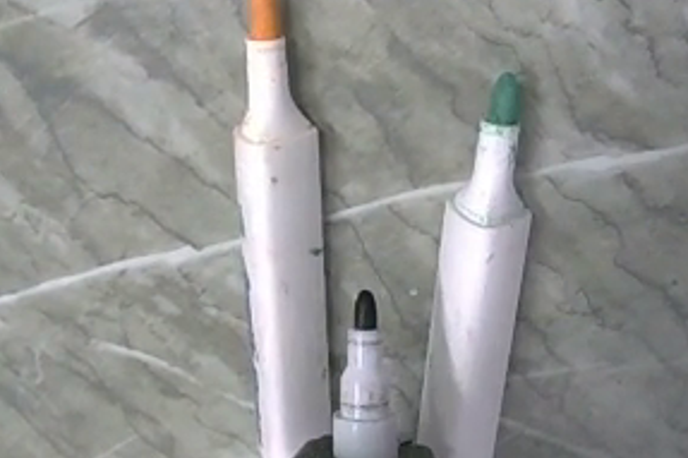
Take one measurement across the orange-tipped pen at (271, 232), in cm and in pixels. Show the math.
True size: about 1.2 cm
Endpoints: (242, 234), (321, 230)
Apparent size = sqrt((321 - 242)^2 + (234 - 230)^2) = 79 px
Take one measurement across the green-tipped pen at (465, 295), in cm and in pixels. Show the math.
True size: about 1.3 cm
Endpoints: (434, 291), (519, 304)
Apparent size = sqrt((519 - 434)^2 + (304 - 291)^2) = 86 px
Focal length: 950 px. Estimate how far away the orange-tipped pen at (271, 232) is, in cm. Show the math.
Distance = focal length * true size / apparent size = 950 * 1.2 / 79 = 14.4 cm
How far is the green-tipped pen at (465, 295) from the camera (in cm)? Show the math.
Distance = focal length * true size / apparent size = 950 * 1.3 / 86 = 14.4 cm
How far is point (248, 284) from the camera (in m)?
0.15
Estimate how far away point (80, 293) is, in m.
0.16
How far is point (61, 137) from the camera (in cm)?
14.9
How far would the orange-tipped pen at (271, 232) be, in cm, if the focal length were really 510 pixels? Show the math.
Distance = focal length * true size / apparent size = 510 * 1.2 / 79 = 7.7 cm
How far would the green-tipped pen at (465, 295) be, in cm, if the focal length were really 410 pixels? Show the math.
Distance = focal length * true size / apparent size = 410 * 1.3 / 86 = 6.2 cm
